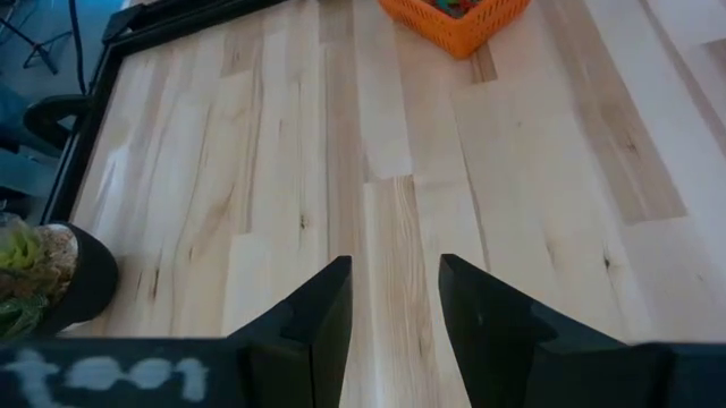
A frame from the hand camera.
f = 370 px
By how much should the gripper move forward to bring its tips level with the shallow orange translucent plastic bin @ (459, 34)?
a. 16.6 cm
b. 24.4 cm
b.
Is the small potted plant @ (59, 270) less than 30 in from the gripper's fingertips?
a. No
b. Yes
b.
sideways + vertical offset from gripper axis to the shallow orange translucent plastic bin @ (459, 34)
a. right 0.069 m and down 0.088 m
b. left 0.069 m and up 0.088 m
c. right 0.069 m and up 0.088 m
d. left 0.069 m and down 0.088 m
c.
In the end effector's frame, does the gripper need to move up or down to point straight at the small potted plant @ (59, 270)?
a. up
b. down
b.
